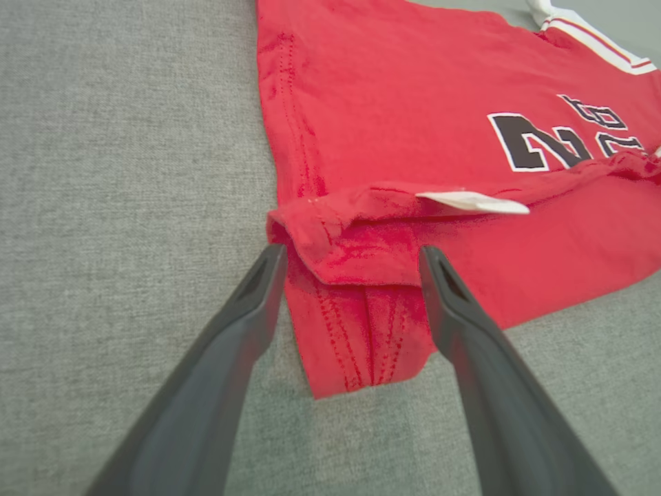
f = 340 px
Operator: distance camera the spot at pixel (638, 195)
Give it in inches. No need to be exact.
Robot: 9 in.
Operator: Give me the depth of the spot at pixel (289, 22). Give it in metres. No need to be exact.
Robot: 0.17 m.
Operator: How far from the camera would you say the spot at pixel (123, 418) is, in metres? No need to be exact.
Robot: 0.11 m.
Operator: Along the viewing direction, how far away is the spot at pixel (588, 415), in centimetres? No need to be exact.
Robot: 15 cm.
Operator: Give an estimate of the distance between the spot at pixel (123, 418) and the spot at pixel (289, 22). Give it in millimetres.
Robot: 190 mm.
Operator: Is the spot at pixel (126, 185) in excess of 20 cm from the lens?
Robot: No.
